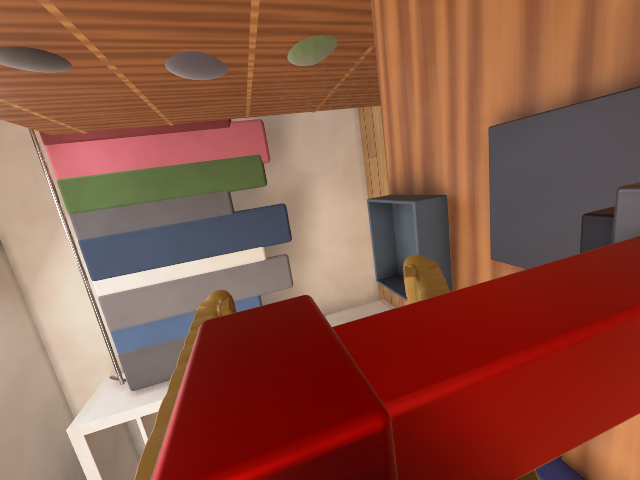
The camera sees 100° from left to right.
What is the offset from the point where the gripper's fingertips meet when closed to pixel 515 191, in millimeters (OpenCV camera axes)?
(212, -99, 62)

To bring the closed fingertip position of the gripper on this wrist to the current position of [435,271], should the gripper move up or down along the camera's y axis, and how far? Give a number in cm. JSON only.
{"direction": "up", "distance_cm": 2.4}

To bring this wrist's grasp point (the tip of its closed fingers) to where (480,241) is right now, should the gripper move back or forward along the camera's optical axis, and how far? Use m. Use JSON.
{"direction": "forward", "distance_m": 0.139}

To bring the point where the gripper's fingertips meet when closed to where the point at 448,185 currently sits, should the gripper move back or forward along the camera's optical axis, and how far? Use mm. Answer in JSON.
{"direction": "forward", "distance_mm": 175}

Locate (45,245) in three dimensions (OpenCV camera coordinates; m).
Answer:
(-1.881, 0.038, 1.842)

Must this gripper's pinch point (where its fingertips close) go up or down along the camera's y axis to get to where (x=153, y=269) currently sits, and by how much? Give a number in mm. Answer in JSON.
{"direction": "down", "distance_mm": 140}

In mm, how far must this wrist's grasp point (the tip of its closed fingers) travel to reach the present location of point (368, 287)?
2447

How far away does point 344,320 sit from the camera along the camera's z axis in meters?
2.276

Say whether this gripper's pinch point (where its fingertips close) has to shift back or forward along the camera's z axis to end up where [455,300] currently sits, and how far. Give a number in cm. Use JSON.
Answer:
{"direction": "back", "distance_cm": 16.0}

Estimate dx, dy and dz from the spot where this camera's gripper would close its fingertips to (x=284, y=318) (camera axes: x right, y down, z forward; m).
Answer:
(-0.008, -0.030, -0.171)

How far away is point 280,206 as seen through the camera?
185.2 cm

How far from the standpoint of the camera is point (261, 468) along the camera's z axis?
2.8 centimetres

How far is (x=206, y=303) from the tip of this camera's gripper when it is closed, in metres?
0.090

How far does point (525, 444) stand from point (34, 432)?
9.125ft

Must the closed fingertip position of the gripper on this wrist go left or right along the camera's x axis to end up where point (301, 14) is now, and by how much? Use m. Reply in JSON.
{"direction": "left", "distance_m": 0.046}

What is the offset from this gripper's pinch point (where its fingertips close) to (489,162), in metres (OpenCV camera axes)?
(0.198, -0.137, 0.085)

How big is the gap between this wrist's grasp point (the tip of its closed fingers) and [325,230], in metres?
2.155

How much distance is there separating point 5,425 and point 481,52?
8.848 ft

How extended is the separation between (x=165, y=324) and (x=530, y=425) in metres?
2.090

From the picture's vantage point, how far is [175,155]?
1631 millimetres
